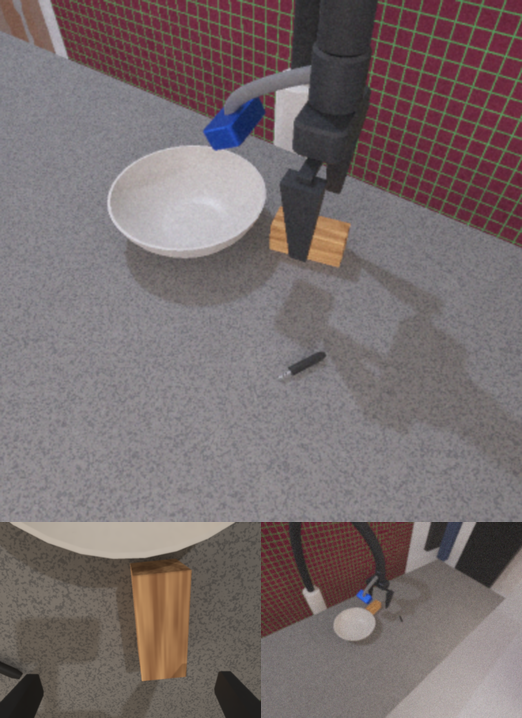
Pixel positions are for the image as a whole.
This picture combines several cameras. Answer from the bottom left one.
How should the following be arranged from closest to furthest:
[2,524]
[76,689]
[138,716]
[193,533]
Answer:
1. [193,533]
2. [2,524]
3. [76,689]
4. [138,716]

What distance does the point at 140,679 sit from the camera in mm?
221

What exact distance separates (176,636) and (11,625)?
150 mm

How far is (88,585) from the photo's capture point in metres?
0.17

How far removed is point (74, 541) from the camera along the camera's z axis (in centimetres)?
10.2

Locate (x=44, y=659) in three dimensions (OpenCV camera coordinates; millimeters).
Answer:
(-89, 41, 202)

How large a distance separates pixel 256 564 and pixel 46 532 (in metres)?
0.16

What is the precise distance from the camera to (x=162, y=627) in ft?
0.47

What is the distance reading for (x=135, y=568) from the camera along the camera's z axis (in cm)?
14.2

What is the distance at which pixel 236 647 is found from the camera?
20.6cm

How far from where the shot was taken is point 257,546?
0.16 meters

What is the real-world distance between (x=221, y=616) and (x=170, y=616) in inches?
3.06

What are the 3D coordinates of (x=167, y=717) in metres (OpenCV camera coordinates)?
(0.047, 0.124, 0.252)

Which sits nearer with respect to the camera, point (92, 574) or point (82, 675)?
point (92, 574)

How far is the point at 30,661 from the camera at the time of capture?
20.3 cm

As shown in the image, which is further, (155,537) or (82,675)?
(82,675)

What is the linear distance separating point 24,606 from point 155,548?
132mm
